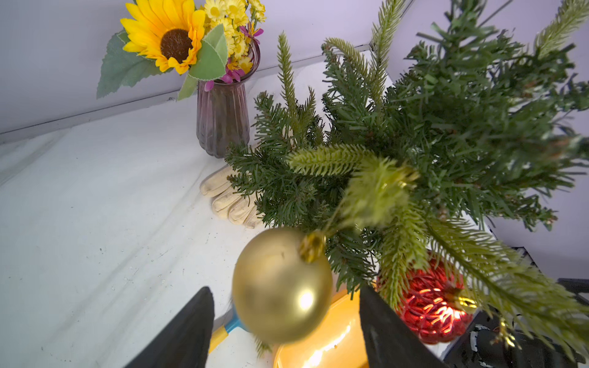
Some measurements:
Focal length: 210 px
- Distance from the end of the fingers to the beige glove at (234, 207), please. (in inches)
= 12.6
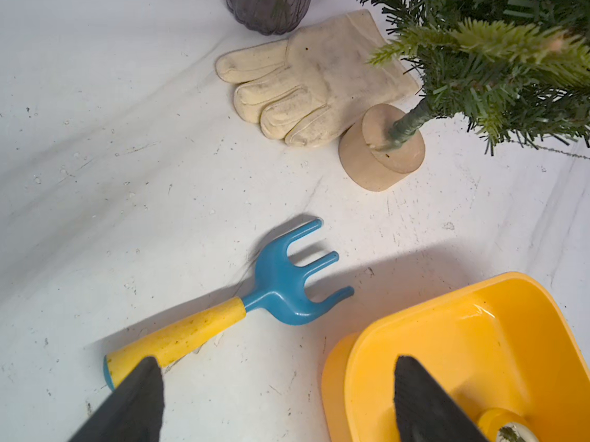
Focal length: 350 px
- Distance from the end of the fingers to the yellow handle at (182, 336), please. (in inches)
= 7.3
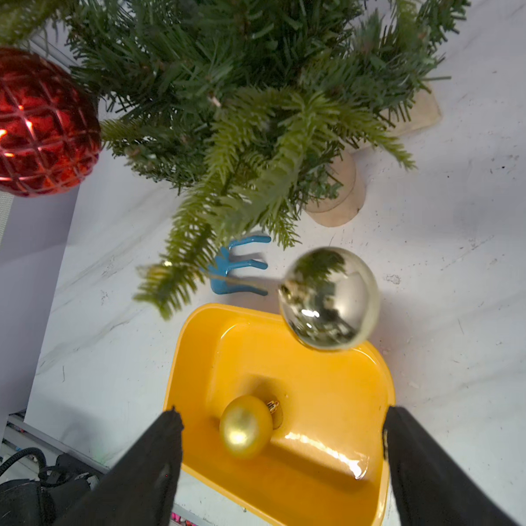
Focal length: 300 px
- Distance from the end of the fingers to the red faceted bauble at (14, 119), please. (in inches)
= 6.0
